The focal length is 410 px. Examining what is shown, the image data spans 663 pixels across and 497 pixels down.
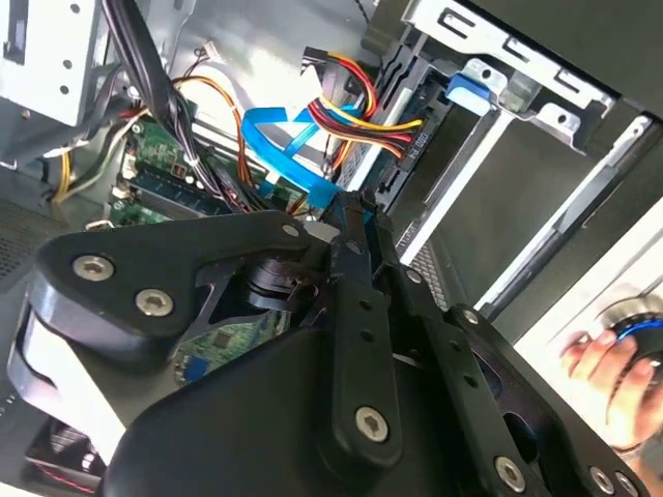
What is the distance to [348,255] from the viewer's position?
115 millimetres

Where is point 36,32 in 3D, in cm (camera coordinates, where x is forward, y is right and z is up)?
(14.7, -10.6, 7.8)

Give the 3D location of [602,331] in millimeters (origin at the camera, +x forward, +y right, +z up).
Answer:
(388, 261, -81)

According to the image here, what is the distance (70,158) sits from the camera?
0.305m

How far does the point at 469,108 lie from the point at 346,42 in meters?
0.169

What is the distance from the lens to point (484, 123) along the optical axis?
16.7 cm

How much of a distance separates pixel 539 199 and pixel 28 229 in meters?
0.341

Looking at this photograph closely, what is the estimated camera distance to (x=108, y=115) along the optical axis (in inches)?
10.08

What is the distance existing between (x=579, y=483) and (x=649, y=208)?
129mm

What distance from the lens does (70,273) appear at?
6.6cm

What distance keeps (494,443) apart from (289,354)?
3.9 centimetres

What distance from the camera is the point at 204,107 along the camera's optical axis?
310mm

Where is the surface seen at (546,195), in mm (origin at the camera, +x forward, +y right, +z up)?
(205, 109, 26)

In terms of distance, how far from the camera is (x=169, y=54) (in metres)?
0.243

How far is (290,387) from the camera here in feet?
0.232

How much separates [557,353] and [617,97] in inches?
14.31

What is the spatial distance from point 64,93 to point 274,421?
0.521 ft

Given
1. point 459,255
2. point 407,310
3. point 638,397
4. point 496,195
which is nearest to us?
point 407,310

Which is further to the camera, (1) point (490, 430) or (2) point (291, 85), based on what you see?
(2) point (291, 85)

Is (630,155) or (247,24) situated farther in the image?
(247,24)

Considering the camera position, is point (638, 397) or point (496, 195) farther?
point (638, 397)

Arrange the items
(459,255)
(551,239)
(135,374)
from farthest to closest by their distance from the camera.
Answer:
(459,255)
(551,239)
(135,374)

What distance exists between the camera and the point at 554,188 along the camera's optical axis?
0.198 m
